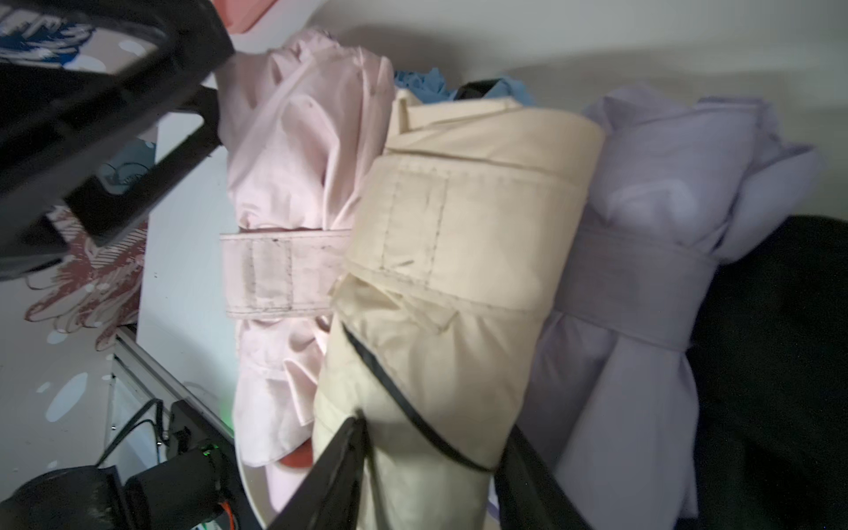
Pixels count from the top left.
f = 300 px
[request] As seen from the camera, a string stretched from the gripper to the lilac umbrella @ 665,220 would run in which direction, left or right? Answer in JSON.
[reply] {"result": "right"}
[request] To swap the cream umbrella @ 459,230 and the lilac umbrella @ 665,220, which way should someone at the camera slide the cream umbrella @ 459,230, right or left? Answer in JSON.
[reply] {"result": "right"}
